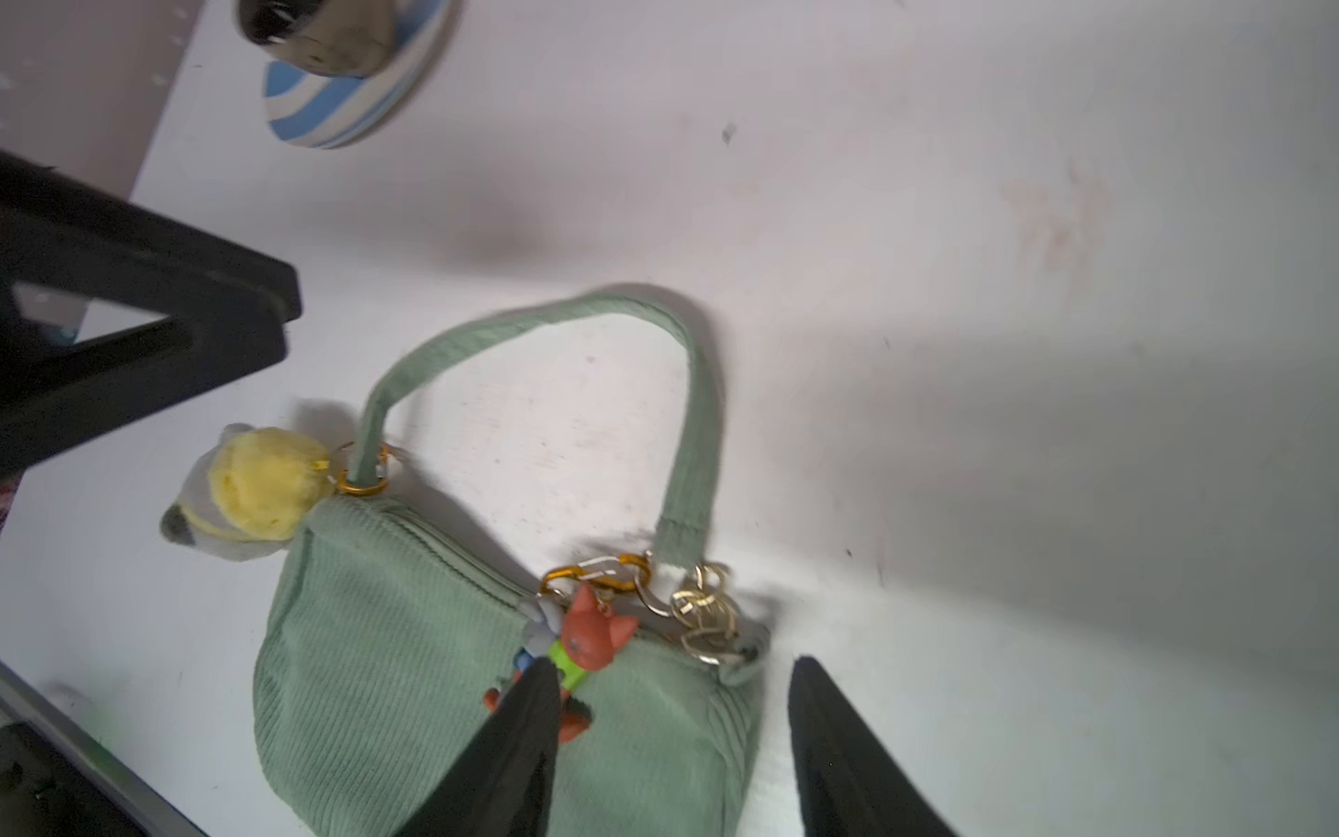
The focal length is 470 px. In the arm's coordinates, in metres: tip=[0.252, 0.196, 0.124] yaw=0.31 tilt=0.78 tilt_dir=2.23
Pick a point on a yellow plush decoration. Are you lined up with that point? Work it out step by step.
Yellow plush decoration: at (267, 472)
Where the gripper would land if lowered straight down: (760, 611)
Error right in the picture ≈ -0.254 m
Error up in the picture ≈ 0.058 m
Picture right, in the arm's axes = (cos(yaw), sin(yaw)) = (cos(0.31), sin(0.31)) = (0.952, 0.305)
Picture up, in the arm's axes = (-sin(yaw), cos(yaw)) = (-0.305, 0.952)
Move = error right × picture right + error up × picture up = -0.254 × (0.952, 0.305) + 0.058 × (-0.305, 0.952) = (-0.259, -0.022) m
Goal = tip + move = (0.252, 0.196) + (-0.259, -0.022) = (-0.007, 0.174) m
Distance to move = √((-0.259)² + (-0.022)²) = 0.260 m
Lined up (within 0.02 m)? 0.260 ≥ 0.02, so no
